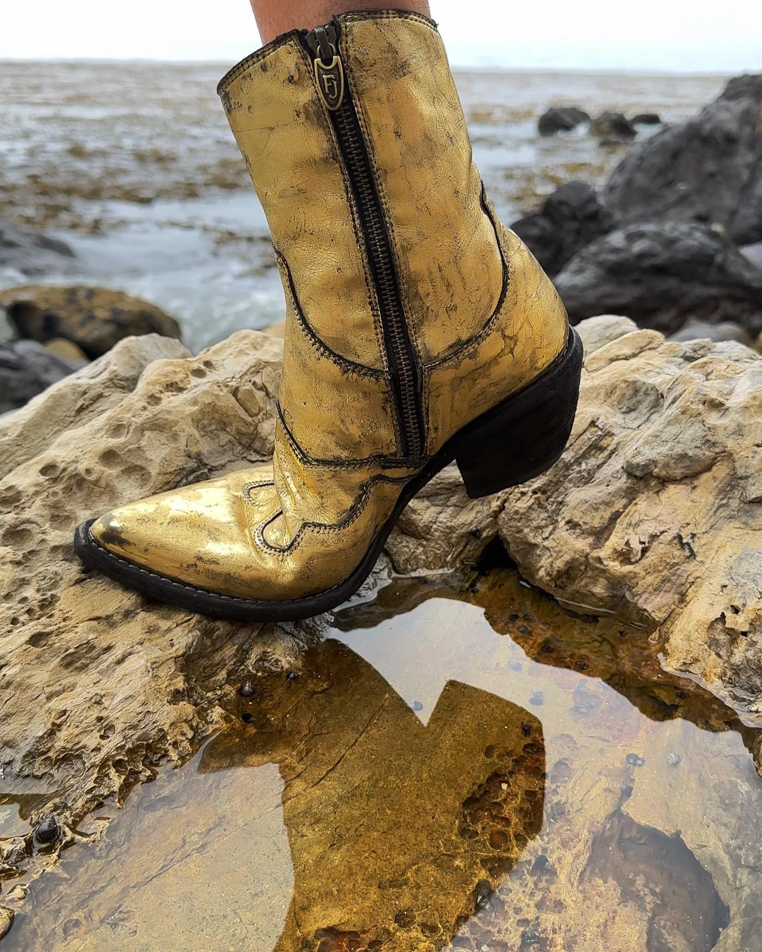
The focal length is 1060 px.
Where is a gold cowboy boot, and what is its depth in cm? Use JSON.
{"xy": [361, 334], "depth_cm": 53.1}
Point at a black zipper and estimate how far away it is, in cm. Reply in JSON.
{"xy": [371, 234], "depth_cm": 50.6}
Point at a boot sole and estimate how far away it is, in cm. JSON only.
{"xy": [474, 453], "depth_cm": 60.6}
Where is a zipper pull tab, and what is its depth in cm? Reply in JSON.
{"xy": [328, 65], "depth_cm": 46.9}
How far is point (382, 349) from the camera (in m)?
0.534
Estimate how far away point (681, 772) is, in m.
0.528
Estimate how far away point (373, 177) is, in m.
0.494
